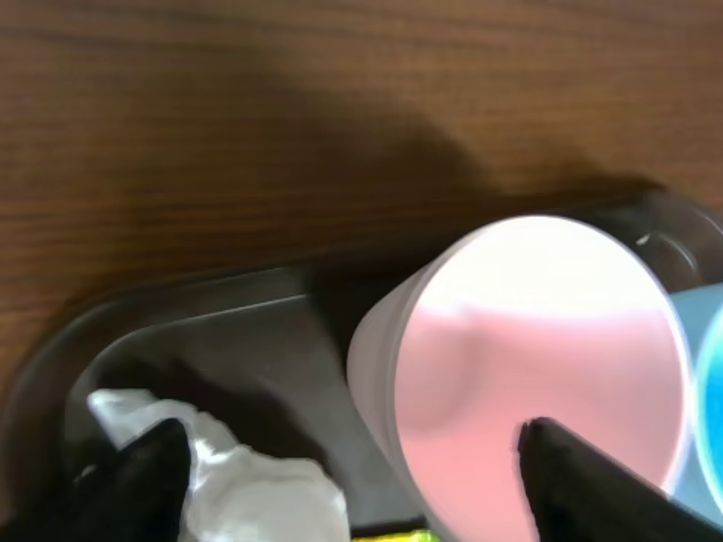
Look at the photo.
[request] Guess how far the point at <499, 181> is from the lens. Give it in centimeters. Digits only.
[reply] 21
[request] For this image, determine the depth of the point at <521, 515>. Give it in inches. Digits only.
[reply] 4
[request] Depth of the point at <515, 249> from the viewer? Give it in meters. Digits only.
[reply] 0.12
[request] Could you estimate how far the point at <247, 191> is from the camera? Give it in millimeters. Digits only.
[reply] 183
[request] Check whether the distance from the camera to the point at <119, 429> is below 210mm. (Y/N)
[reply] Y
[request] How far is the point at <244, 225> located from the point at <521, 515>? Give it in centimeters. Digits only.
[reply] 13
